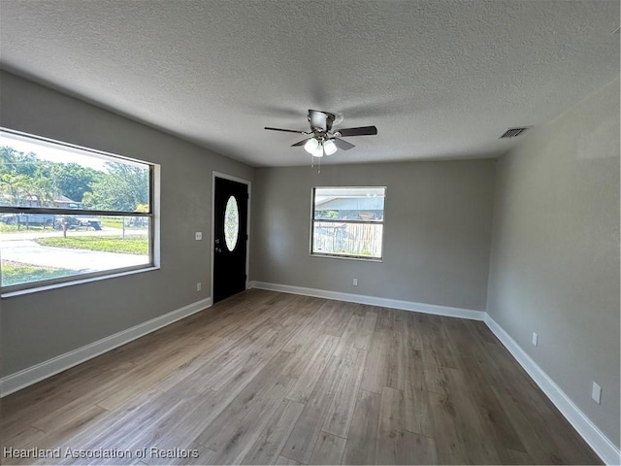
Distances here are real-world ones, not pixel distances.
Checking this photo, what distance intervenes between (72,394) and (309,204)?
394 centimetres

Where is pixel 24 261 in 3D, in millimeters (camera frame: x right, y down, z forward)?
(-2458, 246, 2133)

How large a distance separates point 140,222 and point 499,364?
4.48 metres

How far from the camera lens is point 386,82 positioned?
1.84 metres

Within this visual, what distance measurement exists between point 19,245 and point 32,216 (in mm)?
252

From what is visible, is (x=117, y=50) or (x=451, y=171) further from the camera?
(x=451, y=171)

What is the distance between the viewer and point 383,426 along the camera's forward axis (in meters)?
1.83

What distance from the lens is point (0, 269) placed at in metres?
1.98

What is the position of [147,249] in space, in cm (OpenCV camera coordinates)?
(-210, 22, 320)

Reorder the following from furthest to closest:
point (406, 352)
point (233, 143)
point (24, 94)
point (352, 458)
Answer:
point (233, 143), point (406, 352), point (24, 94), point (352, 458)

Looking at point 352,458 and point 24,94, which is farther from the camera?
point 24,94

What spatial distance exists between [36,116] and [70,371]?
226 cm

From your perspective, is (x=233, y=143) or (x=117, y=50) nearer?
(x=117, y=50)

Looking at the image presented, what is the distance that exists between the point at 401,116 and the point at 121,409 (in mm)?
3446

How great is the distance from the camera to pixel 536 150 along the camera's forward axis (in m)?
2.67

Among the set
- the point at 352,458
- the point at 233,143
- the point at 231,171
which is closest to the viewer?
the point at 352,458

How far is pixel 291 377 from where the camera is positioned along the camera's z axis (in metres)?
2.37

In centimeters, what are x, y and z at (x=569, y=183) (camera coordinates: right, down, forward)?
(220, -43, 211)

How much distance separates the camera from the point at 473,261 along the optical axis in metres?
3.97

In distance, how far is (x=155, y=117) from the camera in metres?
2.69

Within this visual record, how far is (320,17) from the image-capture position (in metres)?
1.28

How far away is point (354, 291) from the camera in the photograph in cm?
465

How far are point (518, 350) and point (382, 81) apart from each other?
3.21 meters
